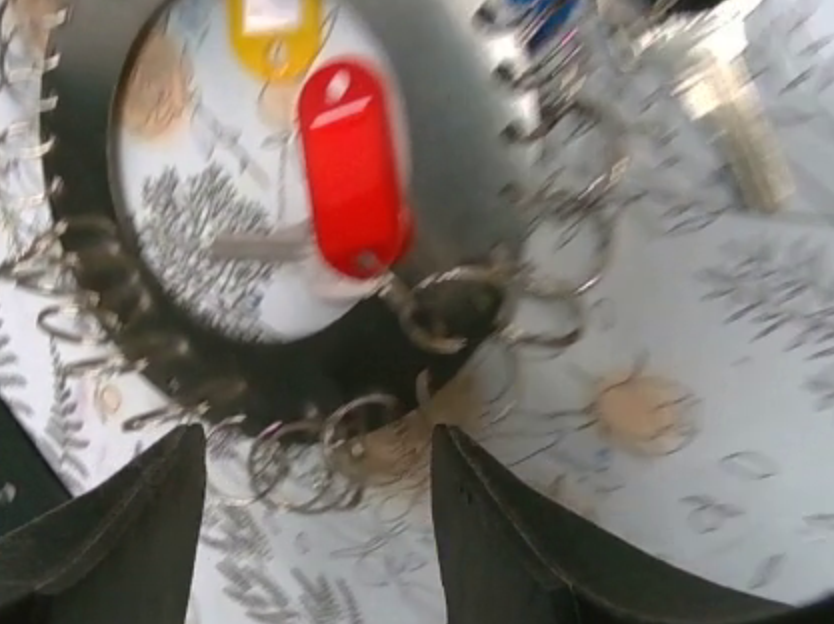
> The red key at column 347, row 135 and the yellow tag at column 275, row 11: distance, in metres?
0.035 metres or so.
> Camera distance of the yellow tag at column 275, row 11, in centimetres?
I'd estimate 17.9 centimetres.
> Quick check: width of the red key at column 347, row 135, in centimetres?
It's about 2.1 centimetres across.
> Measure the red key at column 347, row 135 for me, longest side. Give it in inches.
I'd guess 1.9 inches.
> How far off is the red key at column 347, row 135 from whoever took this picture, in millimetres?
Its depth is about 171 millimetres.
